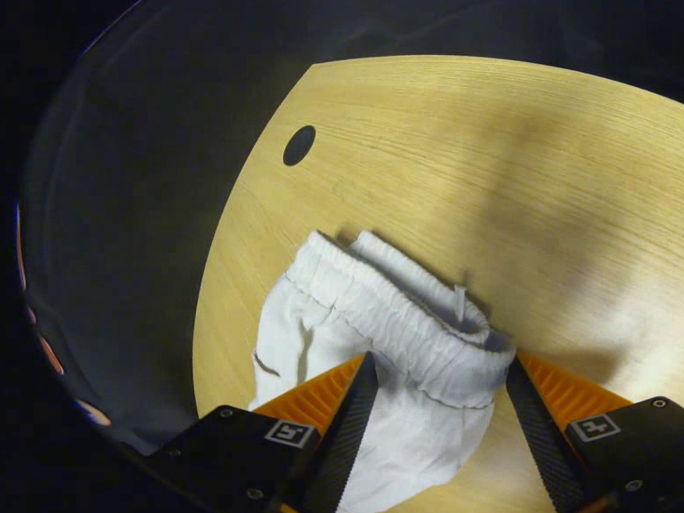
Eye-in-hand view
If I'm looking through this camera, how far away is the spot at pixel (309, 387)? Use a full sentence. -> The spot at pixel (309, 387) appears at a camera distance of 11.2 cm.
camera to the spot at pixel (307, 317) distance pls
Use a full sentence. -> Relative to the camera, the spot at pixel (307, 317) sits at a depth of 18.2 cm.
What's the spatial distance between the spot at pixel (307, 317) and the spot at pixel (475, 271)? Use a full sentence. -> The Euclidean distance from the spot at pixel (307, 317) to the spot at pixel (475, 271) measures 11.0 cm.
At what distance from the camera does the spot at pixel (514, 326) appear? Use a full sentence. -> The estimated depth of the spot at pixel (514, 326) from the camera is 11.5 cm.
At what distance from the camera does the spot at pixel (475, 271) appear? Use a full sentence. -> The distance from the camera to the spot at pixel (475, 271) is 13.5 cm.
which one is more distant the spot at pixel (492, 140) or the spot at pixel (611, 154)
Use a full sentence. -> From the camera's viewpoint, the farther of the spot at pixel (492, 140) and the spot at pixel (611, 154) is the spot at pixel (492, 140).
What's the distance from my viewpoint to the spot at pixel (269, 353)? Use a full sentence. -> The distance between the lens and the spot at pixel (269, 353) is 19.7 cm.
